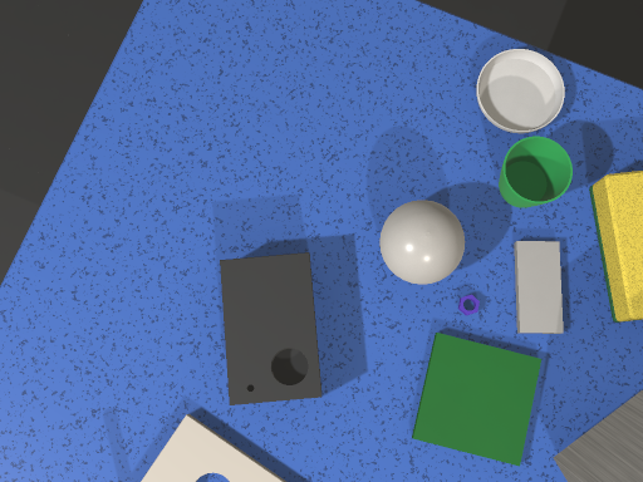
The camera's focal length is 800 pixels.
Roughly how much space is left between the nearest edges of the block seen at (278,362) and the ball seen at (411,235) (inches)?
2
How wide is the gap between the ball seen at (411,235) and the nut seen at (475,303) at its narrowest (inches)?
1
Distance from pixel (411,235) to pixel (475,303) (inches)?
3
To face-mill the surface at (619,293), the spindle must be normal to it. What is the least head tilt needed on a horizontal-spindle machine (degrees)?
1
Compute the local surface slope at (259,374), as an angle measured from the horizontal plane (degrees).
0
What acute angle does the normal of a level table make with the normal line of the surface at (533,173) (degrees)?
1
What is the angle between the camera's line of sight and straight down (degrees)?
10
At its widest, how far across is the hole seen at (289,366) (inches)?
1
